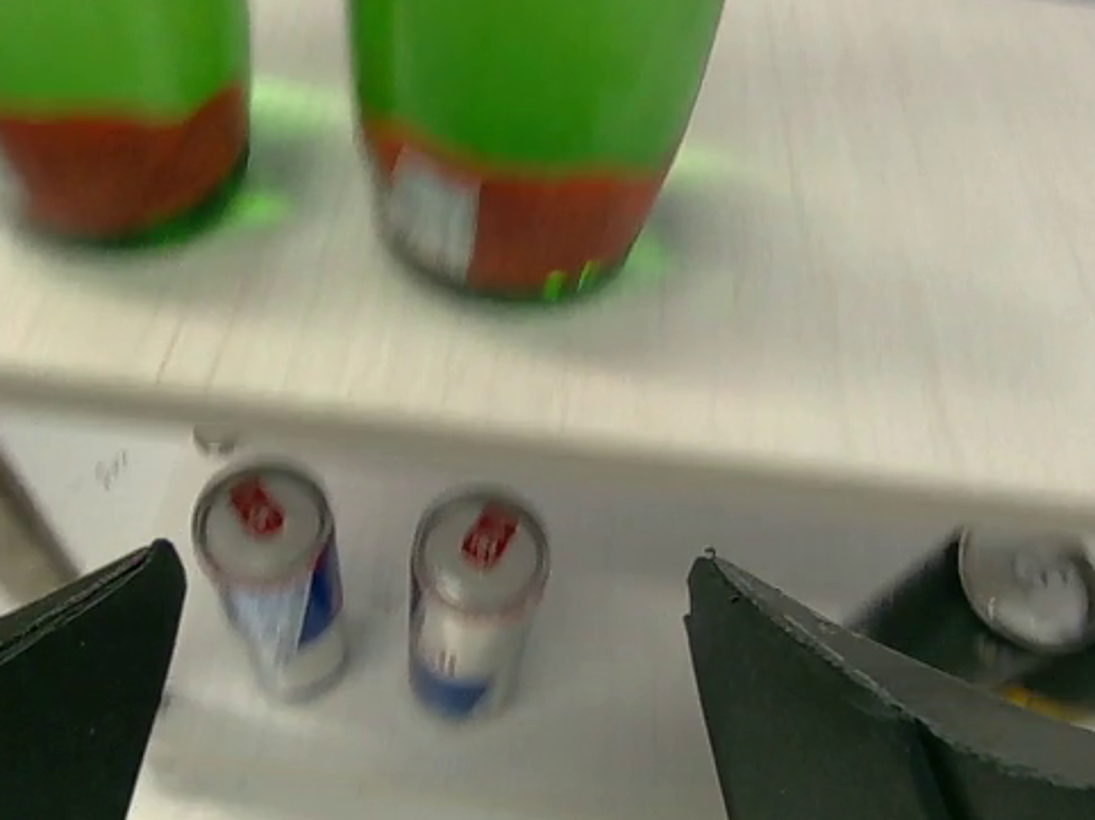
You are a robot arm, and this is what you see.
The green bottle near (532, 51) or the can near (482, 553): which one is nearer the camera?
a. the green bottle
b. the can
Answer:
a
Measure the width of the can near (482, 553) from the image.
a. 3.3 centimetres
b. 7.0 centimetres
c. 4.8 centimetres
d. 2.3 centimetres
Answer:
c
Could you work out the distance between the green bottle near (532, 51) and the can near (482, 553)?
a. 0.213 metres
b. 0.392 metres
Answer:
a
